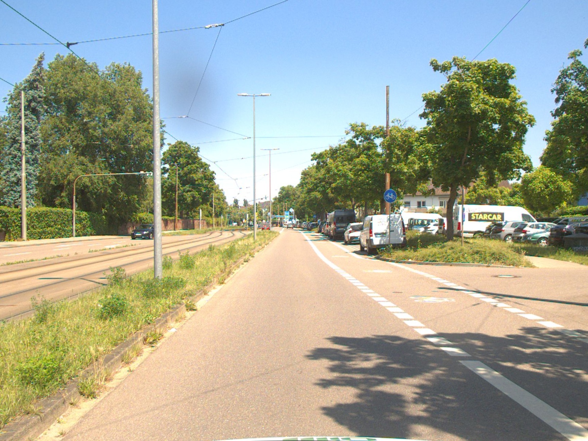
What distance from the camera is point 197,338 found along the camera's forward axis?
789 cm

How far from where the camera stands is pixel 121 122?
58.0m

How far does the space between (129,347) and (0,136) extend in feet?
183

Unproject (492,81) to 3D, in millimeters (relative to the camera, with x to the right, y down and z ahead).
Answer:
(8856, -5907, 26409)

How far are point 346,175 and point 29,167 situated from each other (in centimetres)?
2600

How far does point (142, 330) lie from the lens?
7725mm

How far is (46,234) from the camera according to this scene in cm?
4859

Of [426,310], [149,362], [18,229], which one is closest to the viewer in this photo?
[149,362]

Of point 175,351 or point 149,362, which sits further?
point 175,351

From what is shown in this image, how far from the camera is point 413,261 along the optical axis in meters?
23.2

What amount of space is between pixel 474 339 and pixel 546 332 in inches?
55.2

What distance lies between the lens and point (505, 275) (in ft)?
56.3

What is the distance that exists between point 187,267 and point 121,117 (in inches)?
1788

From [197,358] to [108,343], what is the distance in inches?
39.5

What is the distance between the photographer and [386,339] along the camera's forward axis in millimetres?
8015

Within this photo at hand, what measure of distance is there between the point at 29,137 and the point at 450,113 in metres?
37.9

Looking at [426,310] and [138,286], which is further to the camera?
[138,286]

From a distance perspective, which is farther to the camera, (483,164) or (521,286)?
(483,164)

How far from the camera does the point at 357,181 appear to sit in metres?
47.9

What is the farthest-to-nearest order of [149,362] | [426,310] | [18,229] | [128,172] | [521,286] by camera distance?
[128,172]
[18,229]
[521,286]
[426,310]
[149,362]

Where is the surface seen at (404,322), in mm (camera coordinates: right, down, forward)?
(1740, 1534, 9348)

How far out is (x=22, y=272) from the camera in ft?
64.2

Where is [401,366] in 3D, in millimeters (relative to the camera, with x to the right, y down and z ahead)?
(1163, 1504, 6433)
